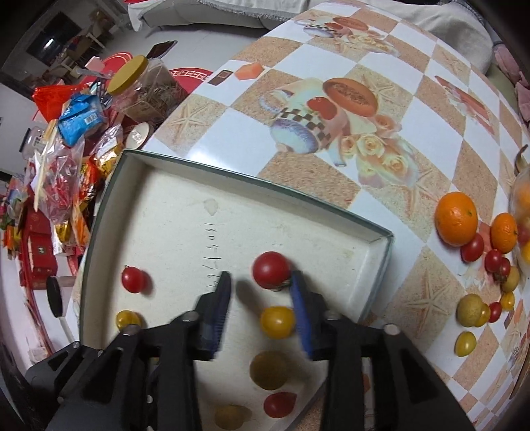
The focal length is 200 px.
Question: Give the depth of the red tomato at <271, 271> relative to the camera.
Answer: 11.2 centimeters.

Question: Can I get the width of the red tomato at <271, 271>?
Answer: 2.2 centimeters.

